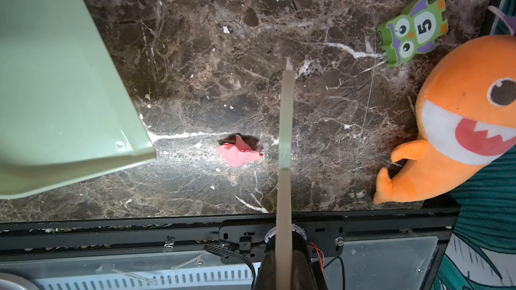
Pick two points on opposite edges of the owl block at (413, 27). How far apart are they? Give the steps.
Real span: about 5.3 cm
Endpoints: (404, 8), (425, 52)
Span in pixels = sqrt((425 - 404)^2 + (52 - 8)^2) = 49 px
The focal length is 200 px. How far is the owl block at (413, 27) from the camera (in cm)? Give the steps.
Depth = focal length * real span / span in pixels = 200 * 5.3 / 49 = 21.6 cm
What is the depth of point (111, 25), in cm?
20.7
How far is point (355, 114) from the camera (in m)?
0.271
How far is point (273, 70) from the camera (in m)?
0.240
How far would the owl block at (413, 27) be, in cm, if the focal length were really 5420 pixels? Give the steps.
Depth = focal length * real span / span in pixels = 5420 * 5.3 / 49 = 586.2 cm
